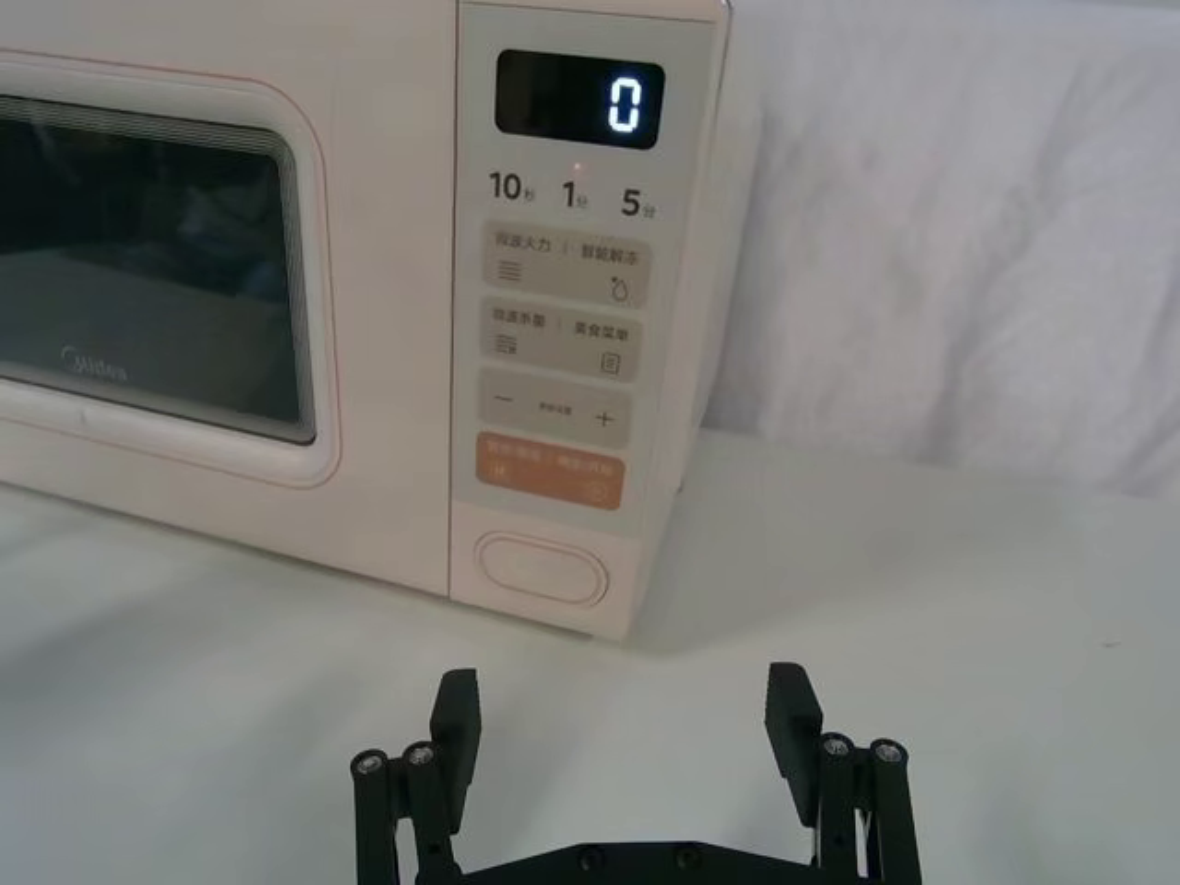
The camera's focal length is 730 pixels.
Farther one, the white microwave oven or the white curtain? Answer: The white curtain, by depth.
